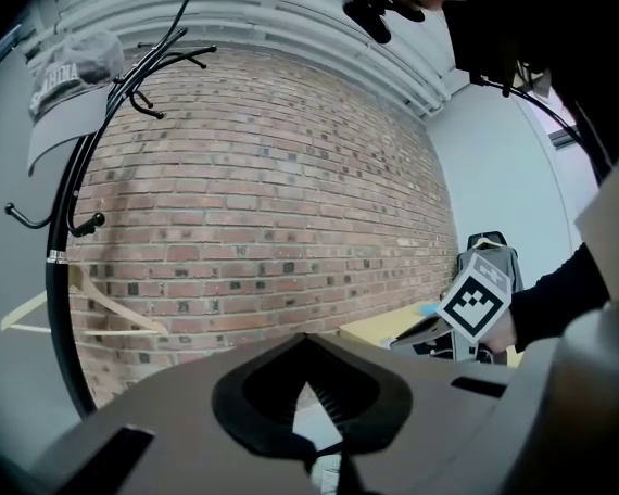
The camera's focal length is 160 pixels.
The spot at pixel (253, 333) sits 496 millimeters from the camera.
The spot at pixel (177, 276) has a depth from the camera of 423 millimeters.
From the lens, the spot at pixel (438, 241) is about 1104 millimeters away.
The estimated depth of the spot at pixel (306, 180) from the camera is 667 millimeters.
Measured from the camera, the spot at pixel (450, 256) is 1183 millimeters away.
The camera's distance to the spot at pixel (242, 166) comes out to 560 millimeters.
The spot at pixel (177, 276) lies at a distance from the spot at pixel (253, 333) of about 314 millimeters.
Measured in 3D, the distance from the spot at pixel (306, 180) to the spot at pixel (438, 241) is 1130 millimeters.
